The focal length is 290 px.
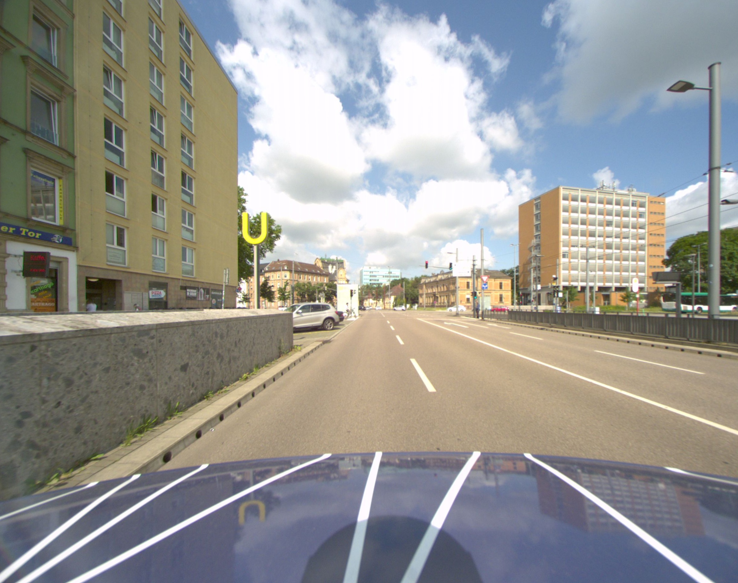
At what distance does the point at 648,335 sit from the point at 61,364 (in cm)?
1586

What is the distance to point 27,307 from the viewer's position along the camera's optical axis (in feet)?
39.7

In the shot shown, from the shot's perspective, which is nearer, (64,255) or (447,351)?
(447,351)

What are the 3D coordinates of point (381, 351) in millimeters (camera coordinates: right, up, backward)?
(471, -2104, -9923)

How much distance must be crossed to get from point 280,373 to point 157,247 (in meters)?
17.4

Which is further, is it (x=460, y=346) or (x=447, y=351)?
(x=460, y=346)

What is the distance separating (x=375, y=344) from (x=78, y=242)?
14.6 m

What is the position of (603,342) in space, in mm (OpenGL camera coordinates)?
(10156, -2204, -11994)

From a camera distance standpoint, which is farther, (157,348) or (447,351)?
(447,351)

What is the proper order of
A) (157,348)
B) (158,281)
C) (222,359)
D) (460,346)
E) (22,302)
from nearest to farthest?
(157,348) < (222,359) < (460,346) < (22,302) < (158,281)

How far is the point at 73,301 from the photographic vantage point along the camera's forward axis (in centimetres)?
1382

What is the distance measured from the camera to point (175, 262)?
20451mm

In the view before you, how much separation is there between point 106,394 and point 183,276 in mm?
21471

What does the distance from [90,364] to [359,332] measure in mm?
14322

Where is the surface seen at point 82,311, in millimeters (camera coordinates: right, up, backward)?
(-13396, -1004, -14101)

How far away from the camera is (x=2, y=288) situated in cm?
1128

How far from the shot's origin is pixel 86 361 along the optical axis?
2.79m

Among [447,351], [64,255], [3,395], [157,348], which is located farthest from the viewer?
[64,255]

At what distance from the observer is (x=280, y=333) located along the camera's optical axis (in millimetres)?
8134

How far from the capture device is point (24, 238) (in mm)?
11988

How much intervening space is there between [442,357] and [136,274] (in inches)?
704

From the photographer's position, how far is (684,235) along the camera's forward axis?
73646 mm

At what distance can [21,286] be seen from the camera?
11960mm
